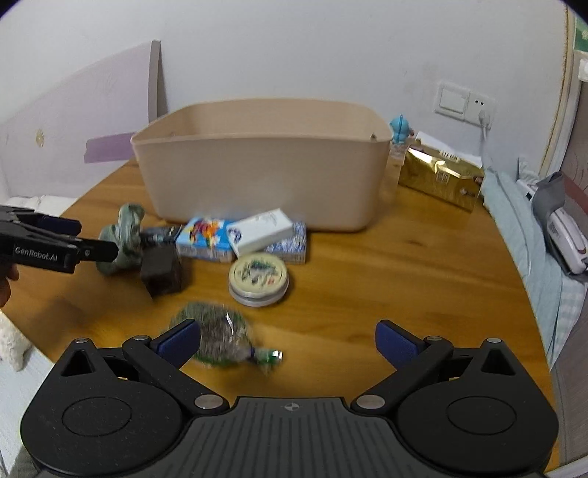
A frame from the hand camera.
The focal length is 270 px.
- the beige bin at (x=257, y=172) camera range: 25.2 centimetres
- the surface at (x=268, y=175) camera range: 25.4 centimetres
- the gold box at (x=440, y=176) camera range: 35.6 centimetres
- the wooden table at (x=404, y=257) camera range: 28.7 centimetres
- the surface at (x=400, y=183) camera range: 41.0 centimetres
